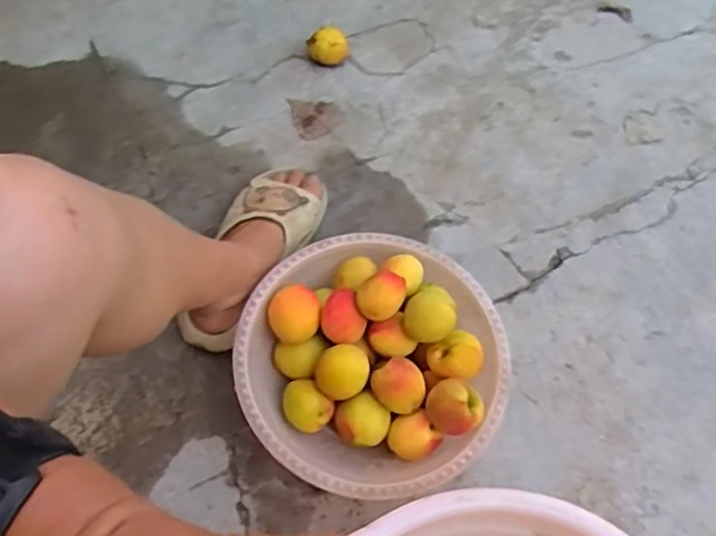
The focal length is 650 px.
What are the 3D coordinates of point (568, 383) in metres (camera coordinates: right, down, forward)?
(0.243, 0.133, 0.754)

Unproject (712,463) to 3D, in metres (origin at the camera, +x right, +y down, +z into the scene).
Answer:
(0.396, 0.218, 0.729)

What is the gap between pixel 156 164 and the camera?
0.826m

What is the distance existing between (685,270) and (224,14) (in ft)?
2.399

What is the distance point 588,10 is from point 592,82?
153 millimetres

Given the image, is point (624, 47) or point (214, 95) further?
point (624, 47)

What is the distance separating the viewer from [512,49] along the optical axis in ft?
3.234

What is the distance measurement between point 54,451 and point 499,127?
2.603ft

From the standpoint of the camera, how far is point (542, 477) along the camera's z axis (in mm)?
701

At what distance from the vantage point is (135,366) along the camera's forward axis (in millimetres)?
731

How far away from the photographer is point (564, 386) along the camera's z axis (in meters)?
0.752

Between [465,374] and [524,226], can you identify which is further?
[524,226]

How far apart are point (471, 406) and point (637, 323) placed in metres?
0.287

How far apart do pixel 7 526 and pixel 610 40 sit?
103.0 cm

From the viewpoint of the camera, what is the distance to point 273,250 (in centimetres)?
71.5

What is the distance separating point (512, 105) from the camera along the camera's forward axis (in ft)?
3.075

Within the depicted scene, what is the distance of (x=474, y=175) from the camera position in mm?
875

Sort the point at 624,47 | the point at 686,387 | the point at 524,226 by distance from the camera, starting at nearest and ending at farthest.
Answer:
the point at 686,387
the point at 524,226
the point at 624,47

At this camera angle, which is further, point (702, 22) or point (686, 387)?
point (702, 22)

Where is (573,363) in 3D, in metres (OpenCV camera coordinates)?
(0.251, 0.112, 0.763)

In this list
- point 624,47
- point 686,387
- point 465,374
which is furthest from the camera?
point 624,47

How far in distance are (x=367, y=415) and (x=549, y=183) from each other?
0.422m

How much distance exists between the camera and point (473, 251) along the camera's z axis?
2.700ft
